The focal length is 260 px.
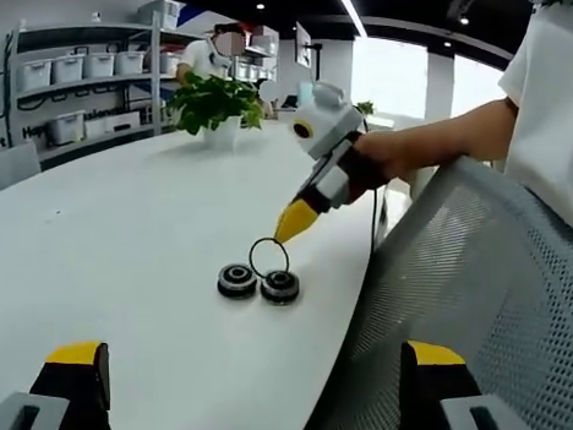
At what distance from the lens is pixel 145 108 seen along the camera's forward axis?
2.575 metres

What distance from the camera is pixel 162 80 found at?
251.3 centimetres

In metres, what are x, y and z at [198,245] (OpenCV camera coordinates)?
(-0.124, 0.043, 0.352)

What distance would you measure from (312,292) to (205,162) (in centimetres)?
60.6

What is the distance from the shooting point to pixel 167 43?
2555mm

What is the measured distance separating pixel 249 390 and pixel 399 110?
6.020 meters

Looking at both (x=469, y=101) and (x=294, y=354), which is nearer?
(x=294, y=354)

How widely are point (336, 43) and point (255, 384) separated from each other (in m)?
6.408

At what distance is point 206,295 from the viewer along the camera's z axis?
0.264m

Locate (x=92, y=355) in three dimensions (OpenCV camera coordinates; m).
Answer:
(-0.077, 0.056, 0.071)

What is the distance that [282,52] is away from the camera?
17.400 feet

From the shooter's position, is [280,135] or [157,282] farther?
[280,135]

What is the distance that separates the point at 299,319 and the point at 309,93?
2209 millimetres

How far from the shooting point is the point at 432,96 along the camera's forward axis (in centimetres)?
465.5

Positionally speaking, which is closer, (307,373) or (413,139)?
(307,373)

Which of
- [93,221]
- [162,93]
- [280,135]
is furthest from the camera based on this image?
[162,93]

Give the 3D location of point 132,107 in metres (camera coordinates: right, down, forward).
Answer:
(-1.746, -1.287, 2.445)

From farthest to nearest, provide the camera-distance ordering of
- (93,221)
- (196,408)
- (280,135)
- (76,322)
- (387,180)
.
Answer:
1. (280,135)
2. (93,221)
3. (387,180)
4. (76,322)
5. (196,408)

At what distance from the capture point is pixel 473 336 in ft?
0.456

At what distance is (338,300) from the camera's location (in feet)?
0.902

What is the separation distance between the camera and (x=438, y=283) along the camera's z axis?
0.215 m

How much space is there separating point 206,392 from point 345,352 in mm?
140

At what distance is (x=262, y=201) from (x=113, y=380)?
1.335ft
